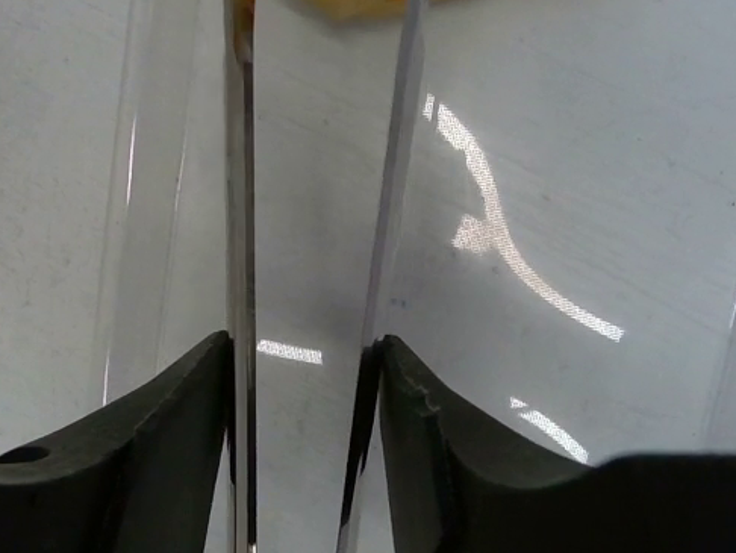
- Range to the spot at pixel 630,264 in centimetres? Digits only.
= 21.4
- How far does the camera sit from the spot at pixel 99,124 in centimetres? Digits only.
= 22.7
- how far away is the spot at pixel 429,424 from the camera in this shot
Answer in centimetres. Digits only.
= 9.0
